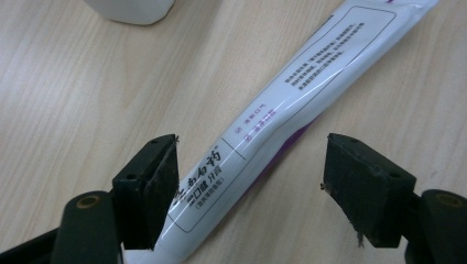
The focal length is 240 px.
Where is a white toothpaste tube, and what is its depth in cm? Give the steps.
Location: (367, 24)
Endpoints: (252, 101), (293, 141)
Size in pixels = sqrt((293 - 252)^2 + (141 - 101)^2) = 57 px
True size: about 3.0 cm
Depth = focal length * true size / size in pixels = 240 * 3.0 / 57 = 12.6 cm
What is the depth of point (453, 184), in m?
0.117
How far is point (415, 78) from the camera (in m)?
0.130
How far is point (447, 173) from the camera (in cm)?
11.8
